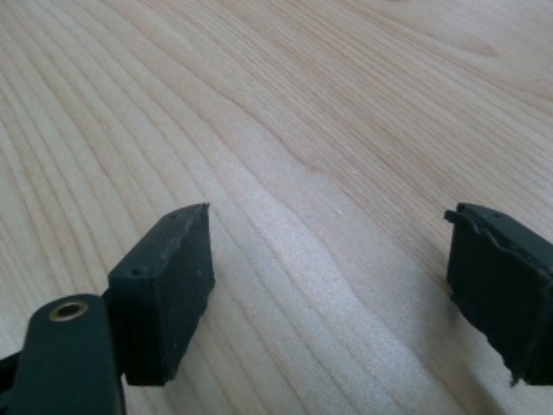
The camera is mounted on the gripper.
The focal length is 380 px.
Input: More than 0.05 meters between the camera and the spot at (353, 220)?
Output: yep
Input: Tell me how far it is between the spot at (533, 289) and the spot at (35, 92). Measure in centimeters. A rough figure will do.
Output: 17 centimeters
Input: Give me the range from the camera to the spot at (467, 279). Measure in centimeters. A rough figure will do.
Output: 8 centimeters
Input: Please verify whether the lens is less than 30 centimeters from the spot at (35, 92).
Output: yep
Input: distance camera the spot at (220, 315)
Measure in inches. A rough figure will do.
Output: 4 inches
